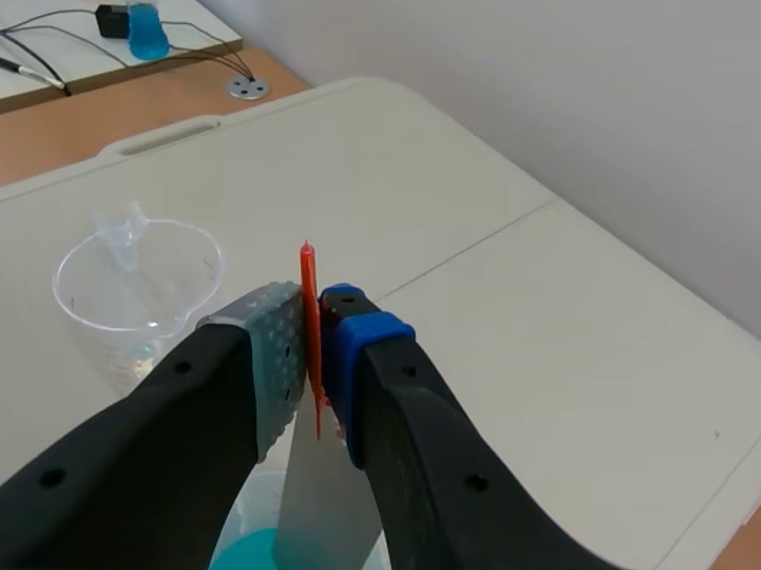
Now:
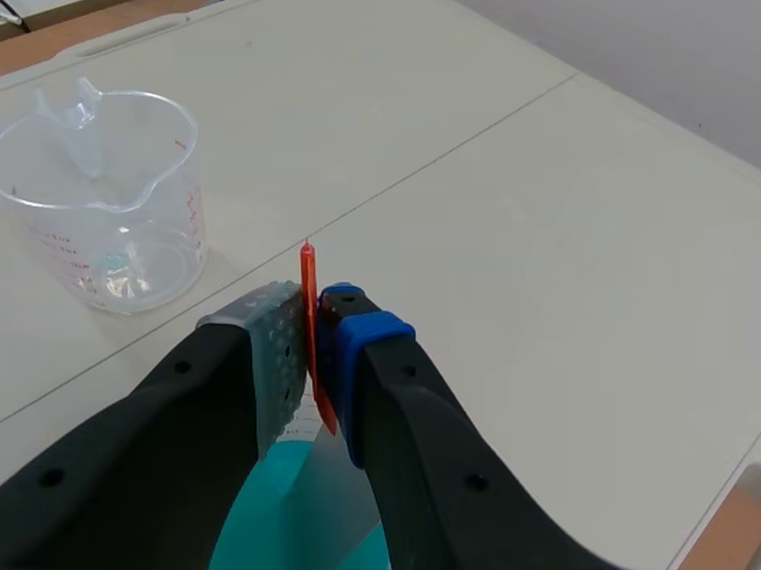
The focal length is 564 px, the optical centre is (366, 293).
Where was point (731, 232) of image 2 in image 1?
[673, 359]
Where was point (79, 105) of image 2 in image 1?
[127, 224]
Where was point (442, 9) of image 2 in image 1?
[442, 128]
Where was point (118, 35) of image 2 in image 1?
[157, 133]
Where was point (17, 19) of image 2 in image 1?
[61, 83]
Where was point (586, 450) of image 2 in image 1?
hidden
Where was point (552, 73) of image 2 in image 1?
[533, 197]
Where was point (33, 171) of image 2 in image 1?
[88, 282]
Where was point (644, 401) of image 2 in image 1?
[580, 510]
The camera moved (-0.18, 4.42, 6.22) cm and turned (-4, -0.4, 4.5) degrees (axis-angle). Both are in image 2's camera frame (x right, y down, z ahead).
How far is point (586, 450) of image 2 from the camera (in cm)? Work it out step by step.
Same point in image 1: hidden, so can't triangulate
Estimated depth ~ 28.5 cm
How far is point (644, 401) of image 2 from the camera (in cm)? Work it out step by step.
Same point in image 1: (580, 510)
Lens distortion: small
With the camera's turn undone = (580, 510) rotated by (4, 0.4, -4.5) degrees = (594, 449)
Disparity in x = 594 - 644 = -50 px
Pixels from centre = 594 - 366 = 228 px
Depth = (focal length * move right - pixels from centre * move ahead) / disparity = (564 * (-0.18) - 228 * 6.22) / (-50) = (-101.52 - 1418.16) / (-50) = -1519.68 / (-50) = 30.4 cm
